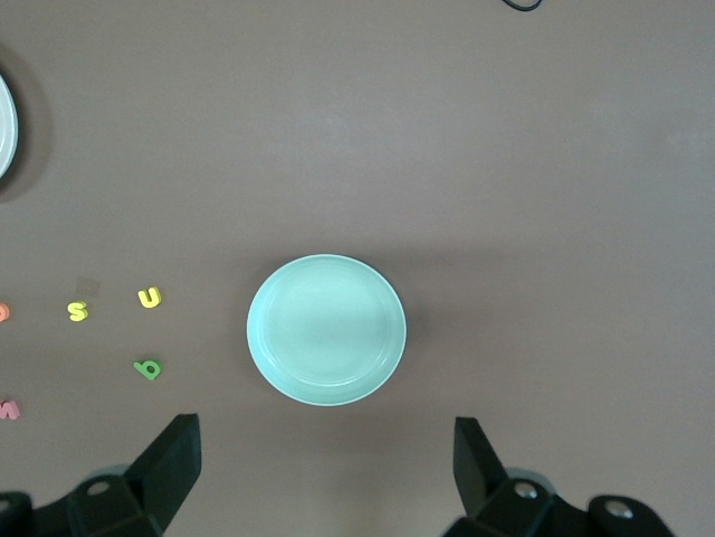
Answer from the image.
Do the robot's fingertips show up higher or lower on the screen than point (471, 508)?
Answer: Higher
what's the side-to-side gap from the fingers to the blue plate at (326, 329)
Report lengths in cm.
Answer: Left by 2.9 centimetres
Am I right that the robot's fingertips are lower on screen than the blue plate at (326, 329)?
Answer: Yes
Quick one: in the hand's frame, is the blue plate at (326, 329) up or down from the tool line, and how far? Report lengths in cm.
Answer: Down by 6.3 centimetres
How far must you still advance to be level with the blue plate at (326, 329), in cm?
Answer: 39.3 centimetres
